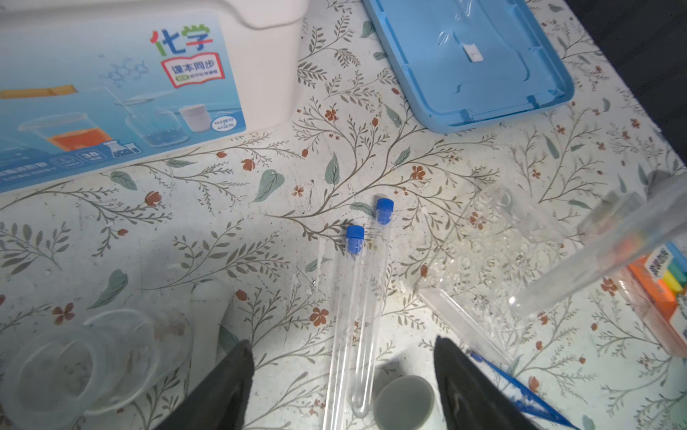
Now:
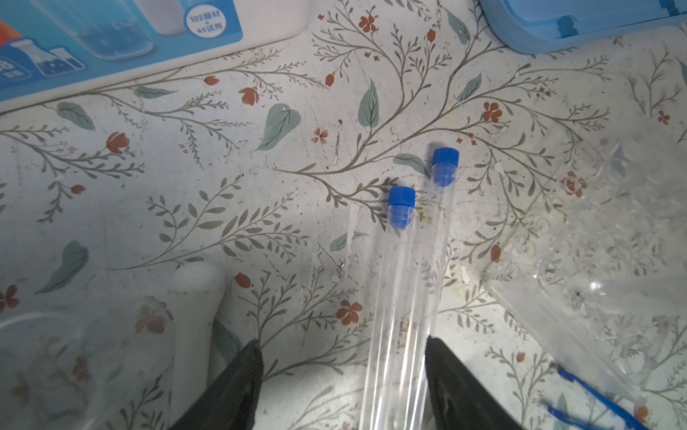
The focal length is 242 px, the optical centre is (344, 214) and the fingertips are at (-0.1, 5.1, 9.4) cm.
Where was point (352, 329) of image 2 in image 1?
[321, 329]
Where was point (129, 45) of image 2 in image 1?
[173, 138]
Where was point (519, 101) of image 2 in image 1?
[436, 165]
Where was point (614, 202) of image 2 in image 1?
[504, 233]
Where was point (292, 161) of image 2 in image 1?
[278, 209]
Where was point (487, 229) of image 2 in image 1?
[417, 254]
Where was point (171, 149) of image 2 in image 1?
[191, 202]
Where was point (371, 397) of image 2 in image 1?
[334, 379]
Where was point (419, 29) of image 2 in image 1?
[366, 118]
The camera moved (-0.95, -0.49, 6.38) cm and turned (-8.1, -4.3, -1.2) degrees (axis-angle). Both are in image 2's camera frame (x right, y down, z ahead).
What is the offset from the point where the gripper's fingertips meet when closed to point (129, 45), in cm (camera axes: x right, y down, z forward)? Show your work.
Same point in image 1: (173, 138)
Lens distortion: small
With the camera's turn undone = (173, 138) rotated by (8.1, 4.3, 1.2) degrees = (192, 100)
Shift in x = 192 − 129 = 63 px
Pixels from centre = 192 − 344 = -152 px
Depth = (focal length × move right − pixels from centre × move ahead) ÷ shift = (242 × (-0.95) − (-152) × 6.38) ÷ 63 = (-229.9 − (-969.76)) ÷ 63 = 739.86 ÷ 63 = 11.7 cm
Right of the camera ≈ -10.4 cm
Down from the camera ≈ -7.7 cm
Offset = (right, down, depth) − fingertips = (-10.4, -7.7, 11.7) − (-0.1, 5.1, 9.4) = (-10.3, -12.8, 2.3) cm
Between the fingers? no
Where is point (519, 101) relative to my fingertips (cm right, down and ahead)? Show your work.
Same point in image 1: (436, 165)
Lens distortion: small
With the camera's turn undone = (436, 165) rotated by (8.1, 4.3, 1.2) degrees = (463, 128)
Shift in x = 463 − 519 = -56 px
Pixels from centre = 463 − 344 = 119 px
Depth = (focal length × move right − pixels from centre × move ahead) ÷ shift = (242 × (-0.95) − 119 × 6.38) ÷ (-56) = (-229.9 − 759.22) ÷ (-56) = -989.12 ÷ (-56) = 17.7 cm
Right of the camera ≈ 12.9 cm
Down from the camera ≈ -7.8 cm
Offset = (right, down, depth) − fingertips = (12.9, -7.8, 17.7) − (-0.1, 5.1, 9.4) = (13.0, -12.9, 8.3) cm
Between the fingers? no
